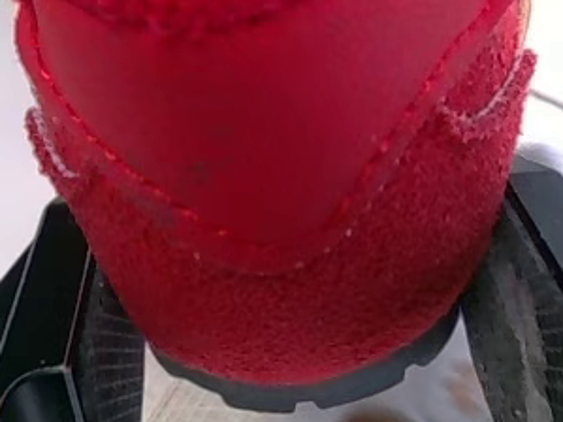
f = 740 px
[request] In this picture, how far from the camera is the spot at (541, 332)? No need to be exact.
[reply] 3 inches.
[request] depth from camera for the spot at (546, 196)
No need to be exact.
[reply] 3 inches.
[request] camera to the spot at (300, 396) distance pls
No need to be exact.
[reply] 3 inches.
